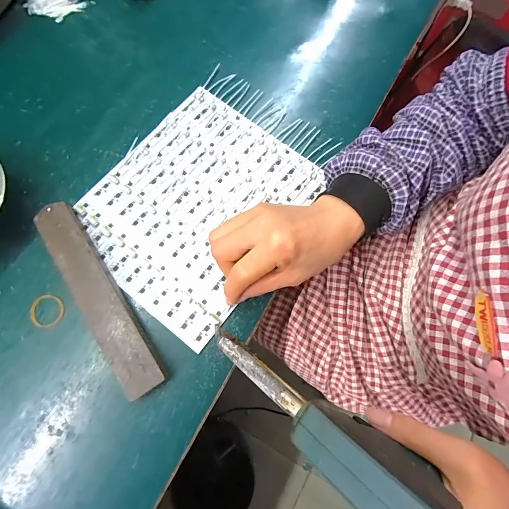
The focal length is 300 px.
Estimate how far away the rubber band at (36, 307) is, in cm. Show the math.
Opposite edges: (29, 311), (65, 311)
Actual span ~ 3.3 cm
Span in the image = 65 - 29 = 36 px
Distance from the camera = focal length * actual span / span in the image = 300 * 3.3 / 36 = 27.5 cm
